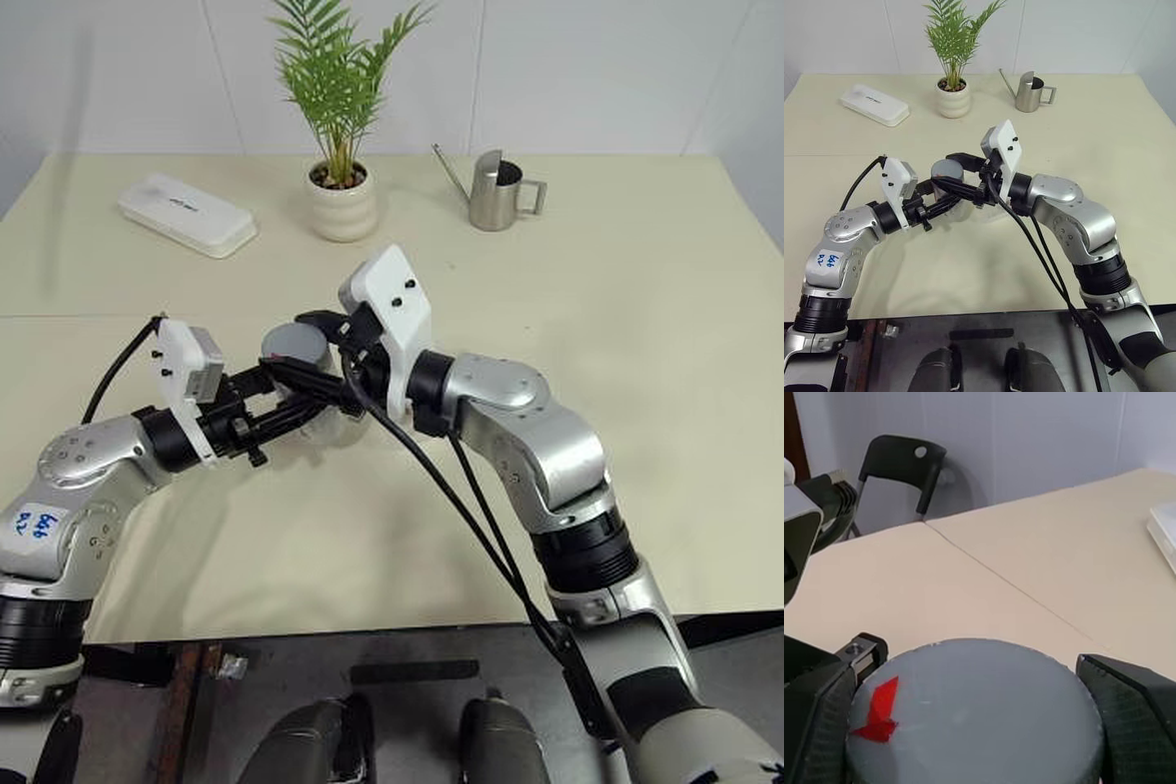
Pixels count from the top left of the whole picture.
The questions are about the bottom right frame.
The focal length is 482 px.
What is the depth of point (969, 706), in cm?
9.1
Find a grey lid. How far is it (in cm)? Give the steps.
Position in the image: (973, 727)
Endpoints: (847, 747), (1101, 747)
Size in the image = 1101 - 847 = 254 px
True size ≈ 4.5 cm
Depth = focal length * true size / size in the image = 482 * 4.5 / 254 = 8.5 cm
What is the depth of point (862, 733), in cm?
9.0
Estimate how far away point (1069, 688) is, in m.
0.09
